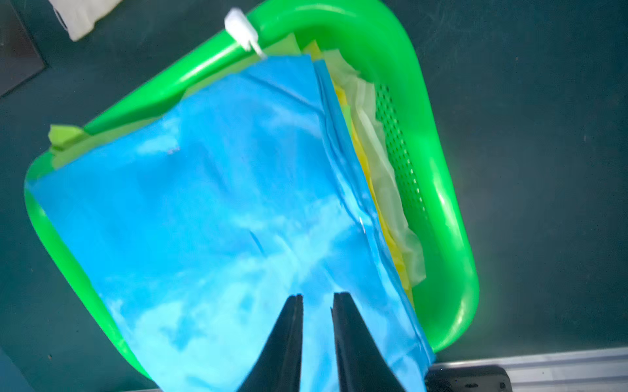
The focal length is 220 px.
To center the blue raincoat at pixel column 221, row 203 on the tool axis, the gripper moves 6.5 cm to the left and 1.7 cm up.
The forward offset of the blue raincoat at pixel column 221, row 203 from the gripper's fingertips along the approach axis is 6.3 cm.
